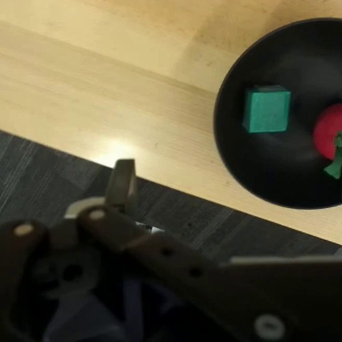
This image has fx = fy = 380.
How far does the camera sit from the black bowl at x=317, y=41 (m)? Roughly 0.348 metres from the viewpoint.
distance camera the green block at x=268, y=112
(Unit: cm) I'd say 36.5 centimetres.
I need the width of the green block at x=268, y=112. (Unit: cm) The green block at x=268, y=112: about 4.3 centimetres.
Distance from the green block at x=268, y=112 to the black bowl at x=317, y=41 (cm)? Somewhere around 7.7 centimetres.
